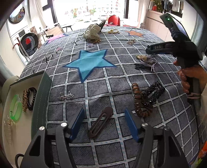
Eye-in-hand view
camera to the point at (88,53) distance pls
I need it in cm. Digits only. 21.7
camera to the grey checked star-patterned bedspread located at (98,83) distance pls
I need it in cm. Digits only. 15.7
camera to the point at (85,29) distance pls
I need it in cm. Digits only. 40.0
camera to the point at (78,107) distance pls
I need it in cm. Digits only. 12.9
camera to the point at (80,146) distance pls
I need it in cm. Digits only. 9.3
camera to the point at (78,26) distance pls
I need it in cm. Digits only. 148.6
